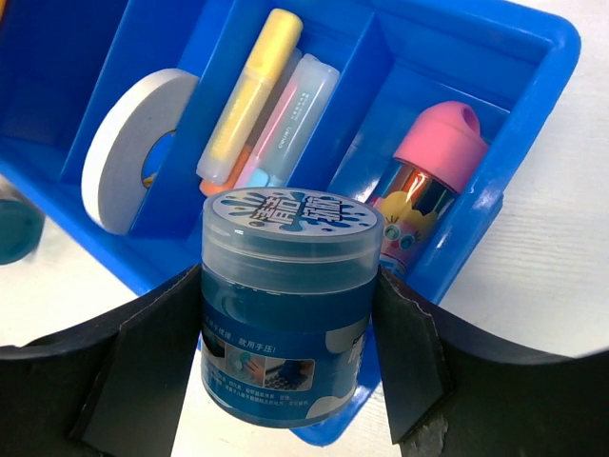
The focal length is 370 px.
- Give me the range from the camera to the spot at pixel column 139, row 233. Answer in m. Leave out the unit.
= 0.249
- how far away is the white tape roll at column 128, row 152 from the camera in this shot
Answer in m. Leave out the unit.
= 0.209
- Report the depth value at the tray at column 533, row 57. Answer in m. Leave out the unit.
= 0.157
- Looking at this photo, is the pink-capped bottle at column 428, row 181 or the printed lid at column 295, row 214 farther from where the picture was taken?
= pink-capped bottle
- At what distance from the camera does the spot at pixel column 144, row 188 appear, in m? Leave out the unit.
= 0.237
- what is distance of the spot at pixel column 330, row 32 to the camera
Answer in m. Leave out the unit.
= 0.235
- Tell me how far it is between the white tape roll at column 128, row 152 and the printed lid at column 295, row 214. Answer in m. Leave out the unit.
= 0.134
